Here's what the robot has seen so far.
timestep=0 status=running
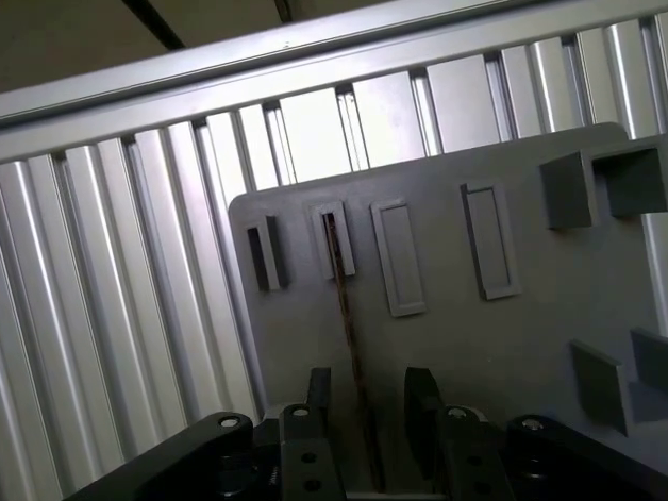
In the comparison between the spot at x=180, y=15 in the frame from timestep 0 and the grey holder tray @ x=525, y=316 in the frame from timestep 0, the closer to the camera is the grey holder tray @ x=525, y=316 in the frame from timestep 0.
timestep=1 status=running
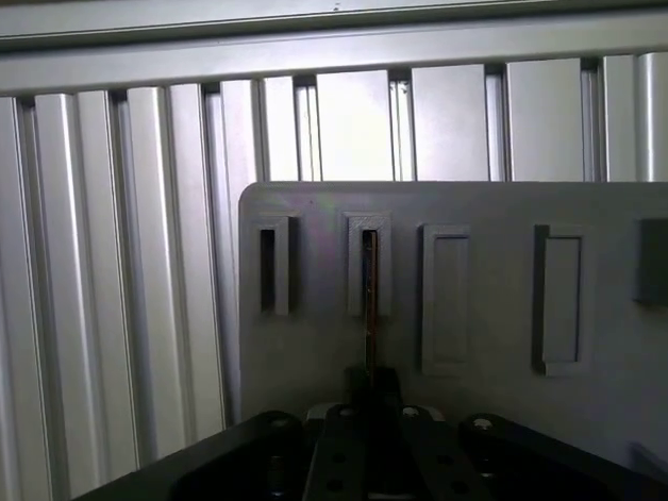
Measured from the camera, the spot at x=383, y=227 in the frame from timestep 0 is 0.208 m away.
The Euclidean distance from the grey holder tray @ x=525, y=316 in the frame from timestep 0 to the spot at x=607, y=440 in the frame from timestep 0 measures 0.079 m.
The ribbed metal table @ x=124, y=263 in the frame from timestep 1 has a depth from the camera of 0.181 m.
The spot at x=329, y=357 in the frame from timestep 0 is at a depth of 0.219 m.
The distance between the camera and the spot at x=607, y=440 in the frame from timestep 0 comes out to 0.215 m.
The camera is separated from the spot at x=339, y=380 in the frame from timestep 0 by 0.219 m.
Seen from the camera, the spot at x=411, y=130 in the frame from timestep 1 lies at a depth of 0.176 m.
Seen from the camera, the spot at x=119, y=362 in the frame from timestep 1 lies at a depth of 0.182 m.
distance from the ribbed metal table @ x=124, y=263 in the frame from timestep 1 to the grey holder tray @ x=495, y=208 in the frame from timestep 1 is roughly 0.157 m
